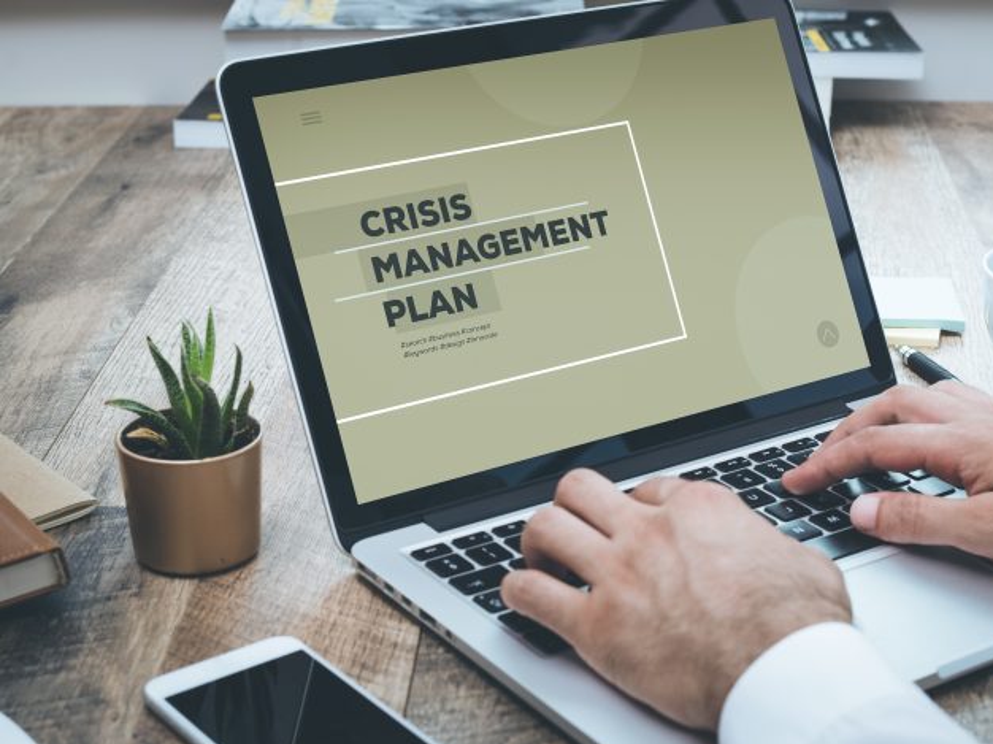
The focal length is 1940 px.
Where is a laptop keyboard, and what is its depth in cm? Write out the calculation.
Position in the image: (736, 475)
Opposite edges: (437, 575), (950, 484)
Size in the image = √((950 - 437)² + (575 - 484)²) = 521 px
Actual size ≈ 23.7 cm
Distance = focal length · actual size / size in the image = 1940 · 23.7 / 521 = 88.2 cm
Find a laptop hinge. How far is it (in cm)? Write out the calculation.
Position in the image: (643, 464)
Opposite edges: (424, 521), (858, 403)
Size in the image = √((858 - 424)² + (521 - 403)²) = 450 px
Actual size ≈ 21.6 cm
Distance = focal length · actual size / size in the image = 1940 · 21.6 / 450 = 93.1 cm
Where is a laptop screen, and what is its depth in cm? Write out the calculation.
Position in the image: (559, 249)
Opposite edges: (302, 287), (825, 207)
Size in the image = √((825 - 302)² + (287 - 207)²) = 529 px
Actual size ≈ 25.5 cm
Distance = focal length · actual size / size in the image = 1940 · 25.5 / 529 = 93.5 cm
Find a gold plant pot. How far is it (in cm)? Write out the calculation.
Position in the image: (194, 508)
Opposite edges: (126, 506), (260, 511)
Size in the image = √((260 - 126)² + (511 - 506)²) = 134 px
Actual size ≈ 6.0 cm
Distance = focal length · actual size / size in the image = 1940 · 6.0 / 134 = 86.9 cm
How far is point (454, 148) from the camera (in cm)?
92.2
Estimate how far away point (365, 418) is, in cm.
87.7
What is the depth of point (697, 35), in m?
0.99
